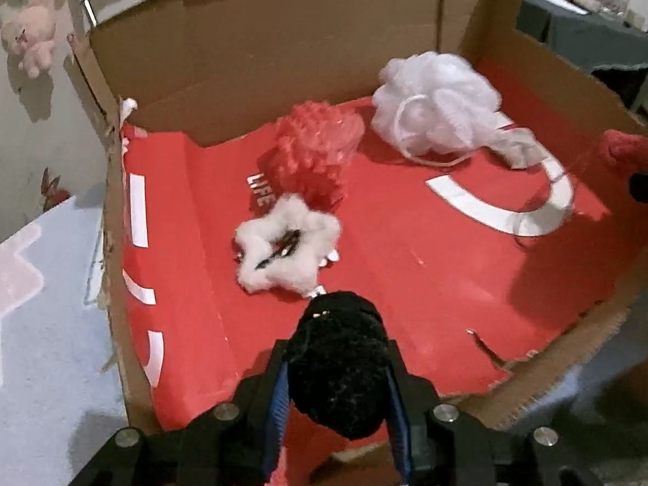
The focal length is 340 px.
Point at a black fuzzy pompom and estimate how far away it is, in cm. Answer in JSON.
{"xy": [338, 366], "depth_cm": 9.3}
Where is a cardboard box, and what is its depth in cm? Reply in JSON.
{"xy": [279, 42], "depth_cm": 21.1}
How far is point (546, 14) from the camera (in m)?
0.50
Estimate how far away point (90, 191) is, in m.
0.24
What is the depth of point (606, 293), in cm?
16.7
